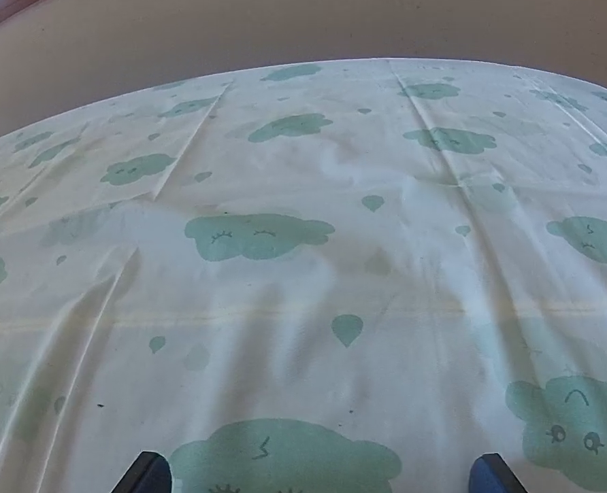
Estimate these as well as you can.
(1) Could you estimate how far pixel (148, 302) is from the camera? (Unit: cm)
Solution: 18 cm
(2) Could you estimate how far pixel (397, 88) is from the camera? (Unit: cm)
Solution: 38 cm
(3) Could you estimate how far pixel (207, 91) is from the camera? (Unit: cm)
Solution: 44 cm
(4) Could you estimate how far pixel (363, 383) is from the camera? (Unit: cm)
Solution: 14 cm
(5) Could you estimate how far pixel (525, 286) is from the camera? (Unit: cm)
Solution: 16 cm
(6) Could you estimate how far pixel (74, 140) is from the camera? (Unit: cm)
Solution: 41 cm
